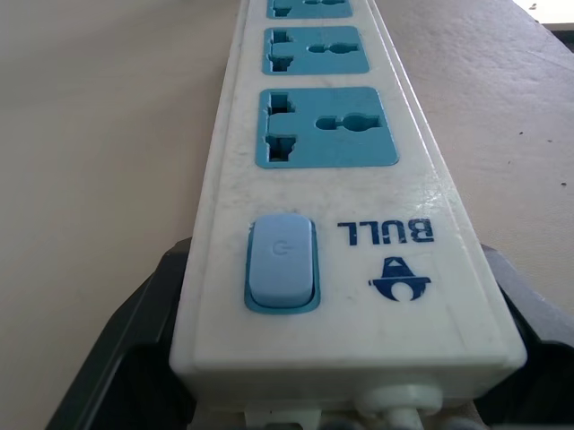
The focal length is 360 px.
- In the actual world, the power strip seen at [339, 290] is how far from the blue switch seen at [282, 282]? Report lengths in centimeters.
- 1.0 centimeters
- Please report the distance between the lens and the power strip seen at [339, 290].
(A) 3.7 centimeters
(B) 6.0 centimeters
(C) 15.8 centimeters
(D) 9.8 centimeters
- (B)
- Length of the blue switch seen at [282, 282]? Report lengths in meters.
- 0.019 meters
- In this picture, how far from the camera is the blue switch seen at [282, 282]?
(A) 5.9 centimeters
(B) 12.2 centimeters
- (A)
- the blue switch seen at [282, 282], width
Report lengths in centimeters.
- 1.2 centimeters
